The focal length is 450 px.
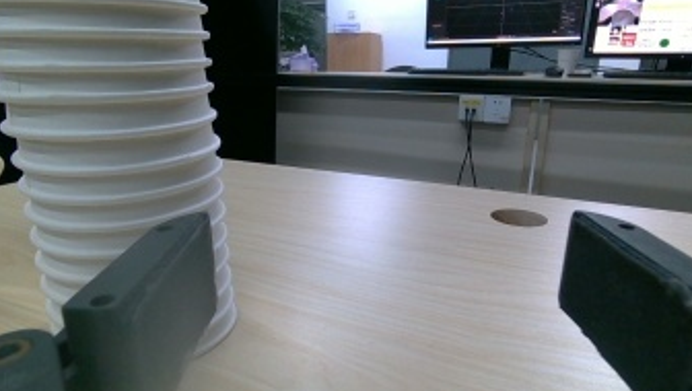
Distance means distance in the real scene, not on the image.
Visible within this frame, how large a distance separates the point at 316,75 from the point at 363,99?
20.2 cm

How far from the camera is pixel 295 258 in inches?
12.81

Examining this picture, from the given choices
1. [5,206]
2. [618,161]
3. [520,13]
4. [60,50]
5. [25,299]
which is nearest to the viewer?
[60,50]

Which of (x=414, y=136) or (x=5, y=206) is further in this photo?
(x=414, y=136)

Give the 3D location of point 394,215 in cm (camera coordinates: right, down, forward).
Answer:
(4.5, 1.8, 41.6)

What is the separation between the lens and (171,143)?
18.6 cm

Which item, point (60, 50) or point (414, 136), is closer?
point (60, 50)

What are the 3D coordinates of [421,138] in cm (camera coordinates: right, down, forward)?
(27.9, -20.9, 166.7)

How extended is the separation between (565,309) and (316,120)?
5.826ft

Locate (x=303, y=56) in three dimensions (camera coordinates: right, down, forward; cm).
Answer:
(-19.1, -62.9, 204.6)

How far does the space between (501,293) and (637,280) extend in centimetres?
20.6

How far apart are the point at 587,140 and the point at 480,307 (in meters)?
1.387

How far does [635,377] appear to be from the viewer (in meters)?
0.078

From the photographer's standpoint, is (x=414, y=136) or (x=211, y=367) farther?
(x=414, y=136)

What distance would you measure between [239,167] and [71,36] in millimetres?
448

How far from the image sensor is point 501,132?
153.6 centimetres

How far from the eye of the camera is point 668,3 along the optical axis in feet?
4.620

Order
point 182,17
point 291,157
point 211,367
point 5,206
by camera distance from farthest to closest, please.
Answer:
1. point 291,157
2. point 5,206
3. point 211,367
4. point 182,17

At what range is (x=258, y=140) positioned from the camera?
159.6 centimetres

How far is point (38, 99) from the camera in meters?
0.162

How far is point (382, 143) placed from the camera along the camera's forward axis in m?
1.741

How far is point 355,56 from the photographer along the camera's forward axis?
2.531 m

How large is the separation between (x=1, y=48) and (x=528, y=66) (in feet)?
6.049
